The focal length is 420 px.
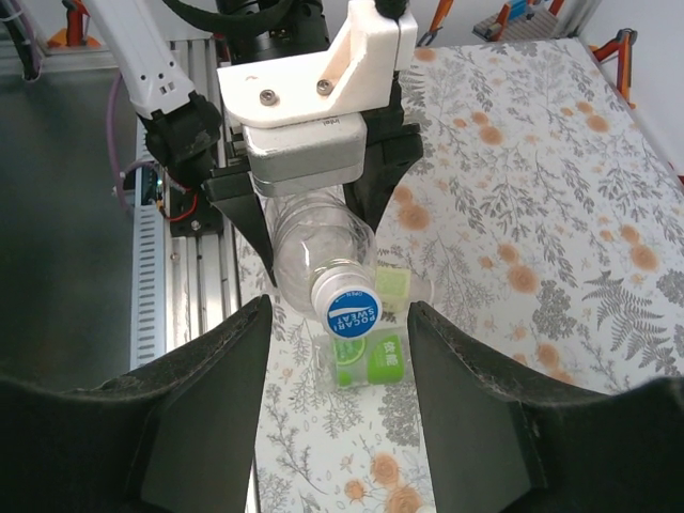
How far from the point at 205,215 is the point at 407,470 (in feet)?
1.34

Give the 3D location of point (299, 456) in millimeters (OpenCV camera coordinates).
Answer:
(-48, 221, 458)

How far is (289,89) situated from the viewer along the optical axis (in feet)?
0.47

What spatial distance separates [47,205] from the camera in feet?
1.90

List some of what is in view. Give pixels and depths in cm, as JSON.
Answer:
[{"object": "green-labelled bottle", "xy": [369, 362], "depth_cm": 45.4}, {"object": "stiff cap", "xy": [352, 312], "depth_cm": 19.2}]

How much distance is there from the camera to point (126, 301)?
0.53 m

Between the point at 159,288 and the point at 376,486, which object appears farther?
the point at 159,288

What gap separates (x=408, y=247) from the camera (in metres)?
0.59

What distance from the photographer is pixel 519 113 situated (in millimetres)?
729

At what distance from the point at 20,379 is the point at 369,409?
1.308 feet

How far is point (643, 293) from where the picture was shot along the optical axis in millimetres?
581

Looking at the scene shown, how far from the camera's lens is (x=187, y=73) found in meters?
0.72

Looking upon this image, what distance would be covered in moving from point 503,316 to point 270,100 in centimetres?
49.0

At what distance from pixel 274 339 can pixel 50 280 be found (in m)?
0.30

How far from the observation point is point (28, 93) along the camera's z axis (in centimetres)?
67.3

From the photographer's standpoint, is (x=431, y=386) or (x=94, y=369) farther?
(x=94, y=369)

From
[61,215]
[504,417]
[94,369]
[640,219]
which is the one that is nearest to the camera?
[504,417]

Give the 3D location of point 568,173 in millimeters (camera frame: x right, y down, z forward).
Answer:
(361, -131, 672)
